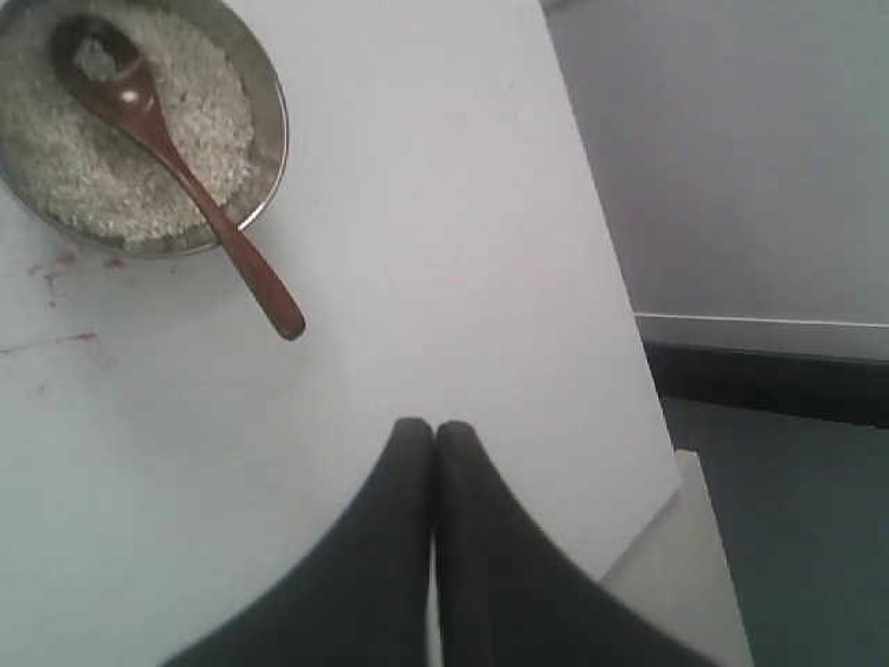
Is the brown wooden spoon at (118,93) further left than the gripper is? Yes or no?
yes
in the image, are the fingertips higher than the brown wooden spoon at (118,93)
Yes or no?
No.
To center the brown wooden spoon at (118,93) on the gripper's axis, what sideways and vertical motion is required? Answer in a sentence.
The in-plane displacement from the gripper axis to the brown wooden spoon at (118,93) amounts to 156 mm to the left and 49 mm up.
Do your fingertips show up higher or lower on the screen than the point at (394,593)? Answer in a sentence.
The fingertips are higher in the picture.
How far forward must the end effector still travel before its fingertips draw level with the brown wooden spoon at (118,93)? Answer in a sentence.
Projected onto the approach axis, the distance from the fingertips to the brown wooden spoon at (118,93) comes to 255 mm.
